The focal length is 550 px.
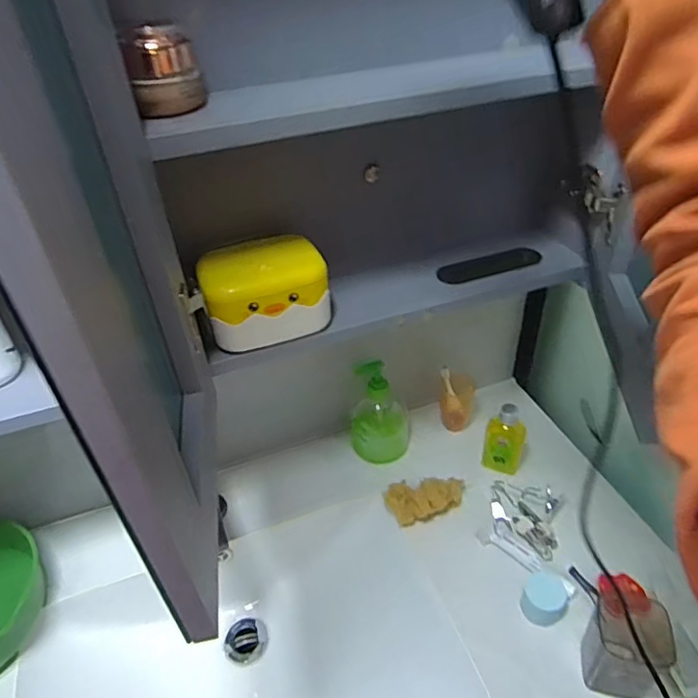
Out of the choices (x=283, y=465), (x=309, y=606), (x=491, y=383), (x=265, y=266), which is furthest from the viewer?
(x=491, y=383)

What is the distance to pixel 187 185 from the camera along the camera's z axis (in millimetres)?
672

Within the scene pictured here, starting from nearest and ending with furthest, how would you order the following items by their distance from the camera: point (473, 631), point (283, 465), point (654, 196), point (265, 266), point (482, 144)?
point (654, 196)
point (265, 266)
point (473, 631)
point (482, 144)
point (283, 465)

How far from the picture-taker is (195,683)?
0.727 m

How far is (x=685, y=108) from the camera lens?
214 millimetres

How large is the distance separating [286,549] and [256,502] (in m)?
0.078

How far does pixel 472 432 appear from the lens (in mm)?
860

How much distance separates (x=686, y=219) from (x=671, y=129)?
0.037 m

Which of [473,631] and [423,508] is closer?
[473,631]

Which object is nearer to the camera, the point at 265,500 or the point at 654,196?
the point at 654,196

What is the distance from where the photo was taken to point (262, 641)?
2.525ft

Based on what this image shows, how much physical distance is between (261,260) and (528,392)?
1.889 ft

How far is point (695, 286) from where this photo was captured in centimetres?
22.0

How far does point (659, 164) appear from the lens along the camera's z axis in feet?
0.751

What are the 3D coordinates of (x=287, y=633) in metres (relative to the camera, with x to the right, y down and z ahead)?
(-0.085, 0.395, 0.758)

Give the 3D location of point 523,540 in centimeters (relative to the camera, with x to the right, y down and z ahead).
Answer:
(22.6, 24.9, 71.1)

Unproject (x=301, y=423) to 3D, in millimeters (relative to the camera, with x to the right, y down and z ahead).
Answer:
(-76, 117, 863)

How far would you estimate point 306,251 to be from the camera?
0.559 metres

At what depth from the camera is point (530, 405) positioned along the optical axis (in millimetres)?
916

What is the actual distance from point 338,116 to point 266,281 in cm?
16.6

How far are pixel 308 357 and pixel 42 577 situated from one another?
1.474 feet

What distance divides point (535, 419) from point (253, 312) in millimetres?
562

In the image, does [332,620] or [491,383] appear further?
[491,383]
